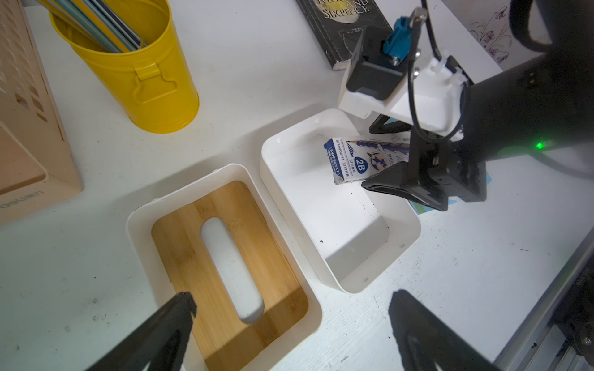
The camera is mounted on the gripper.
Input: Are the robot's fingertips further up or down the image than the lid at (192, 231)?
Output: down
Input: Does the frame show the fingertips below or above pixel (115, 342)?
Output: above
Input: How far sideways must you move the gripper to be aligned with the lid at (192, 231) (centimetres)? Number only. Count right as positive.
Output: -11.5
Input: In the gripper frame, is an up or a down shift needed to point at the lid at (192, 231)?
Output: down
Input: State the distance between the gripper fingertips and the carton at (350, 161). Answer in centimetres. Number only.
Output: 16.0
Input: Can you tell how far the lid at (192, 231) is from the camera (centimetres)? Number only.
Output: 23.8
